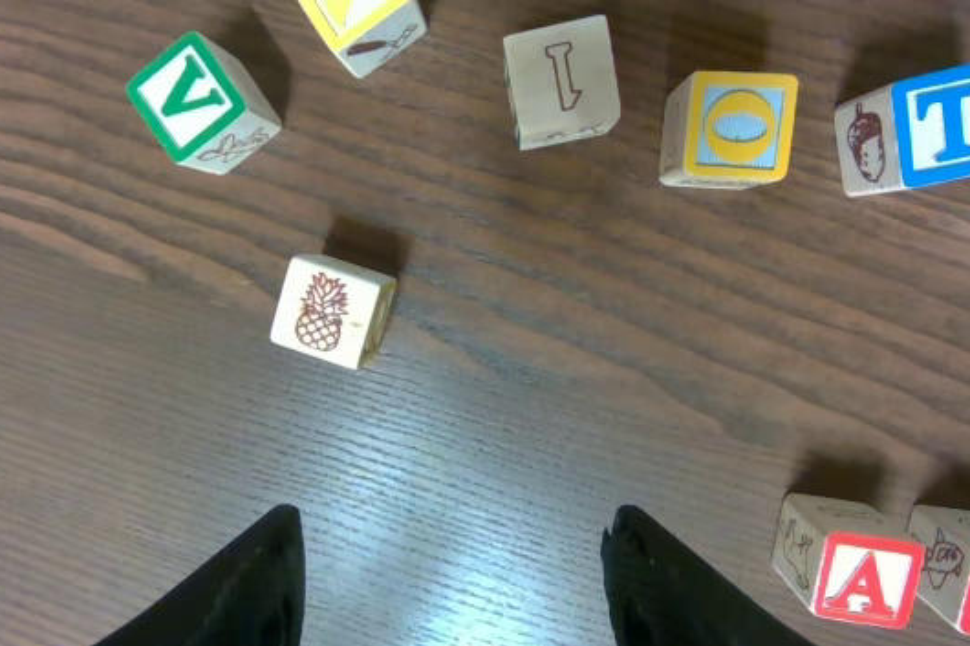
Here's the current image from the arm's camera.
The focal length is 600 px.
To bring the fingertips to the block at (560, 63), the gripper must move three centimetres right, seven centimetres up and twelve centimetres forward.
